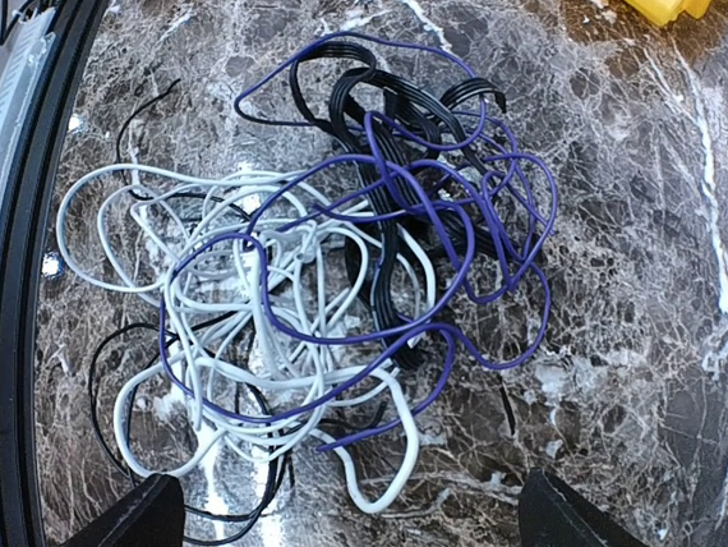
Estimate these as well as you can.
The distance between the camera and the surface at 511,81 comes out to 17.9 cm.
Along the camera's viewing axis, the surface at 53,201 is 21.4 cm out.
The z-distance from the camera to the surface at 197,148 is 19.9 cm.
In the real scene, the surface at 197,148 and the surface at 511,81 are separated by 15.2 cm, point to point.
